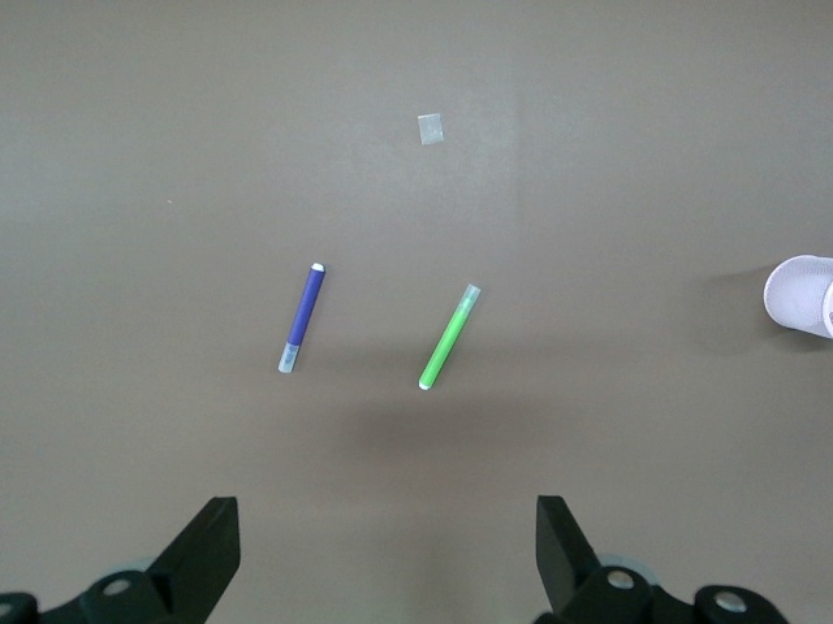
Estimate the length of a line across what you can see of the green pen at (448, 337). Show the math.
True size ≈ 13.2 cm
Edges: (423, 389), (474, 286)
Size in pixels = √((474 − 423)² + (389 − 286)²) = 115 px
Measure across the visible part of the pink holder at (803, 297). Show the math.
True size ≈ 8.1 cm
Edges: (797, 256), (797, 329)
Size in pixels = 329 − 256 = 73 px
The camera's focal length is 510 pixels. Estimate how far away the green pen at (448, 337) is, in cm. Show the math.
Depth = focal length × true size ÷ size in pixels = 510 × 13.2 ÷ 115 = 58.5 cm
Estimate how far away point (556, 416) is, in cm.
58.8
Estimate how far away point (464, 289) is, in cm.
56.8
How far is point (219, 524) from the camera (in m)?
0.14
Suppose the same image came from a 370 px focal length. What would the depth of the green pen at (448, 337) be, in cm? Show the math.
Depth = focal length × true size ÷ size in pixels = 370 × 13.2 ÷ 115 = 42.5 cm
